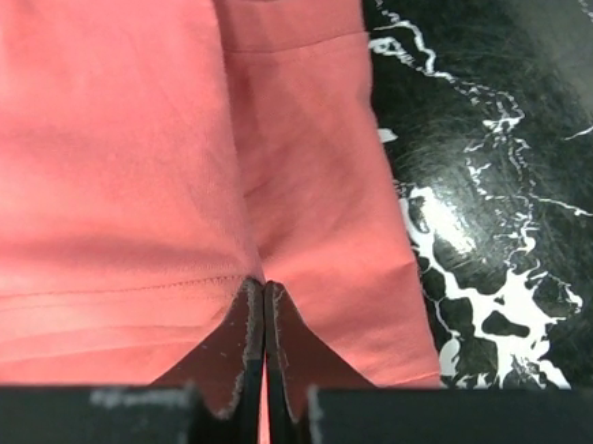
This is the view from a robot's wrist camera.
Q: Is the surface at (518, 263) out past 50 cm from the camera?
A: No.
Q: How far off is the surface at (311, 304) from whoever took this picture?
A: 21.1 cm.
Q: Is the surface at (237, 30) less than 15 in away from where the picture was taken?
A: Yes.
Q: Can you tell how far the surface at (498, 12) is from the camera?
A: 19.2 cm.
